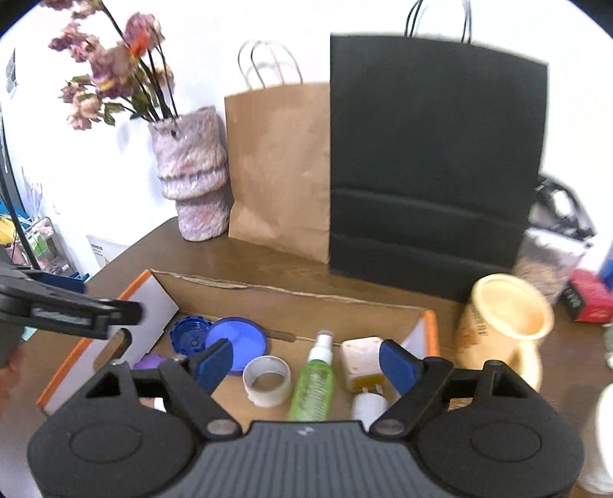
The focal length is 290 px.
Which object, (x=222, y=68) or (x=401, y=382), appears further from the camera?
(x=222, y=68)

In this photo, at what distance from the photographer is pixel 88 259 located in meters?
1.164

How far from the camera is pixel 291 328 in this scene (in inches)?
12.37

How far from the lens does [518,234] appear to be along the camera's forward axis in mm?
267

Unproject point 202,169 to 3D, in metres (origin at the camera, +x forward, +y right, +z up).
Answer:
(0.433, -0.177, 0.180)

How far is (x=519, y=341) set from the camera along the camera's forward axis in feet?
0.664

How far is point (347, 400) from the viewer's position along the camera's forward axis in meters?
0.253

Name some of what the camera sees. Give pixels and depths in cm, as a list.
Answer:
- cardboard box (295, 303): 28.9 cm

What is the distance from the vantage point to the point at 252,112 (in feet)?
1.261

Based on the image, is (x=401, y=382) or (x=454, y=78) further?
(x=454, y=78)

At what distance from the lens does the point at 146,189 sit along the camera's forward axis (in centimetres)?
66.5

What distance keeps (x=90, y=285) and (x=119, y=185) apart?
44.2 centimetres

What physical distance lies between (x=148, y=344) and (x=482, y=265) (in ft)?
1.390

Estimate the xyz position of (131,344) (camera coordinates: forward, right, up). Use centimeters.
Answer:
(28.0, -20.5, -7.9)

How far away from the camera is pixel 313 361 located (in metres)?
0.261

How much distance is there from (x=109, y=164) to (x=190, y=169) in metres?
0.513

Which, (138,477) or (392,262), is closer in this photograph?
(138,477)

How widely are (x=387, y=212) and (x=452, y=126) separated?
133 millimetres
